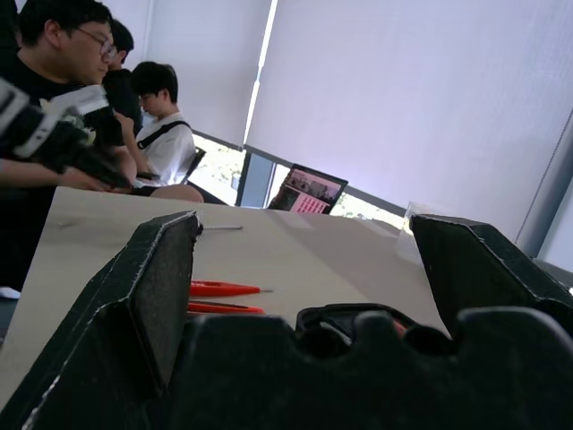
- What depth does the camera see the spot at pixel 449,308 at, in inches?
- 3.2 inches
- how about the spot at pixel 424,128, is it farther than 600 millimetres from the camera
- Yes
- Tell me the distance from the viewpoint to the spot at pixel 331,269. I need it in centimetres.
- 56.5 centimetres
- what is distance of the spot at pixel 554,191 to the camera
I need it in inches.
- 32.1 inches
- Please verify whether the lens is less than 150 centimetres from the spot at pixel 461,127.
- Yes
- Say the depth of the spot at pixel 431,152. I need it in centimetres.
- 104.7 centimetres
